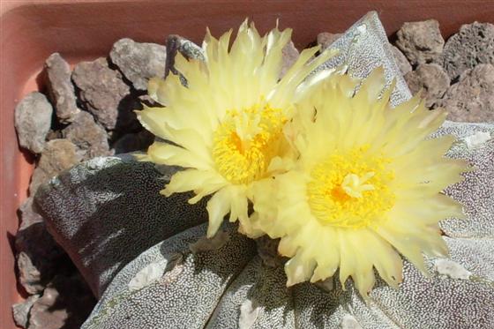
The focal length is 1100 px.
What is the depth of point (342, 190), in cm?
29.5
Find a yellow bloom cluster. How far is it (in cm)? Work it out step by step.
Position in the image: (305, 157)
Edge pixels: (152, 80), (445, 247)
Size in pixels = √((445 - 152)² + (247 - 80)²) = 337 px
Real size ≈ 9.1 cm
Distance from the camera = focal length · real size / size in pixels = 1100 · 9.1 / 337 = 29.7 cm
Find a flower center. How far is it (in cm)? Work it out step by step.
Position in the image: (350, 189)
Edge pixels: (309, 202), (393, 175)
Size in pixels = √((393 - 309)² + (202 - 175)²) = 88 px
Real size ≈ 2.4 cm
Distance from the camera = focal length · real size / size in pixels = 1100 · 2.4 / 88 = 30.0 cm
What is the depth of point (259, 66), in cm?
31.3
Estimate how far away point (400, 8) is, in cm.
46.5
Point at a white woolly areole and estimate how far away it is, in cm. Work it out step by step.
Position in the image: (210, 243)
Edge pixels: (190, 250), (228, 235)
Size in pixels = √((228 - 190)² + (250 - 235)²) = 41 px
Real size ≈ 1.2 cm
Distance from the camera = focal length · real size / size in pixels = 1100 · 1.2 / 41 = 32.2 cm
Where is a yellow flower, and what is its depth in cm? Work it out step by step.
Position in the image: (359, 185)
Edge pixels: (317, 280), (414, 97)
Size in pixels = √((414 - 317)² + (280 - 97)²) = 207 px
Real size ≈ 5.6 cm
Distance from the camera = focal length · real size / size in pixels = 1100 · 5.6 / 207 = 29.8 cm
